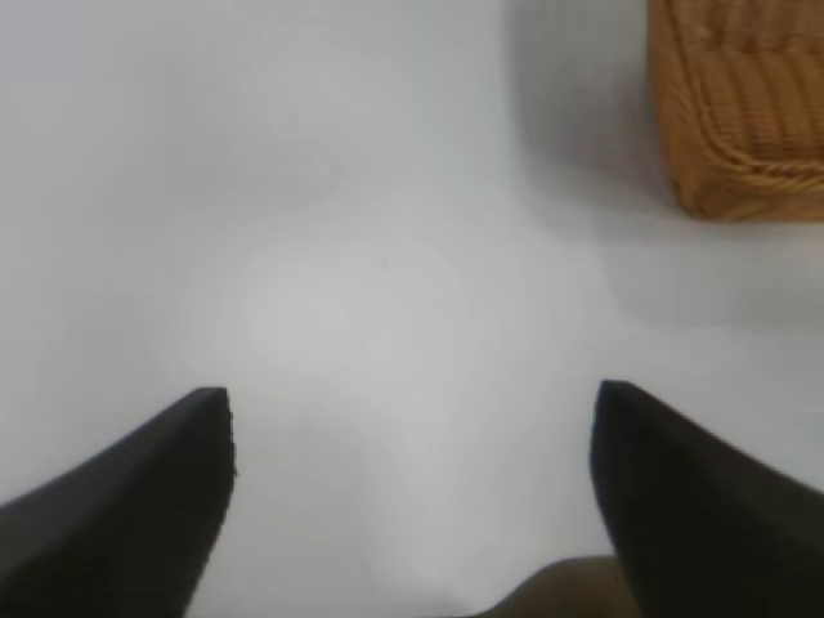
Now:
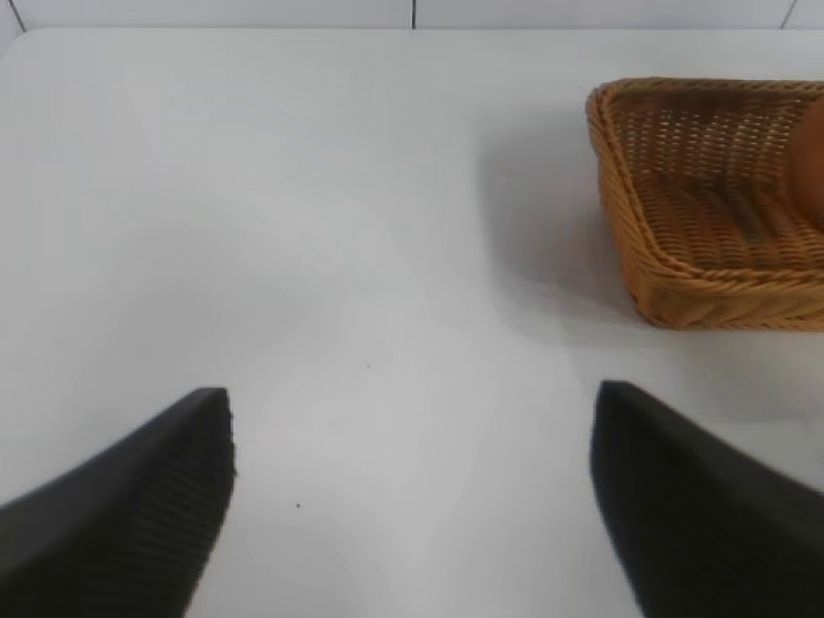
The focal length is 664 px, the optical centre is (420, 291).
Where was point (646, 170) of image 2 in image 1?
[704, 29]
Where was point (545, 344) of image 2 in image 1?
[571, 237]
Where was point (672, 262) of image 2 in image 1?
[730, 153]
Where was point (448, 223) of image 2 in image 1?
[468, 90]
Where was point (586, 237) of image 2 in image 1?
[625, 110]
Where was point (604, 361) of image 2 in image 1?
[635, 257]
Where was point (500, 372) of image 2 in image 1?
[520, 268]
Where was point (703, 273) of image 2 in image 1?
[765, 167]
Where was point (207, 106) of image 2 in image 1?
out of view
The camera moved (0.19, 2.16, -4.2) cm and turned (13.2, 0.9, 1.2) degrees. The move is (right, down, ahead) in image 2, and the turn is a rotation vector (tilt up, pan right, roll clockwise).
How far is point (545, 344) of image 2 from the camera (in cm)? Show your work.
In image 1: (571, 237)
Lens distortion: small
Corrected for the turn = (571, 237) rotated by (-13.2, -0.9, -1.2) degrees = (562, 388)
Shift in y = 388 - 344 = 44 px
Pixels from centre = 388 - 291 = 97 px
Depth = (focal length * move down - pixels from centre * move ahead) / shift = (664 * 2.16 - 97 * (-4.2)) / 44 = (1434.24 - (-407.4)) / 44 = 1841.64 / 44 = 41.9 cm
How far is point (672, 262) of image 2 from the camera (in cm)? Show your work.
In image 1: (730, 153)
Lens distortion: small
Corrected for the turn = (730, 153) rotated by (-13.2, -0.9, -1.2) degrees = (710, 302)
Shift in y = 302 - 262 = 40 px
Pixels from centre = 302 - 291 = 11 px
Depth = (focal length * move down - pixels from centre * move ahead) / shift = (664 * 2.16 - 11 * (-4.2)) / 40 = (1434.24 - (-46.2)) / 40 = 1480.44 / 40 = 37.0 cm
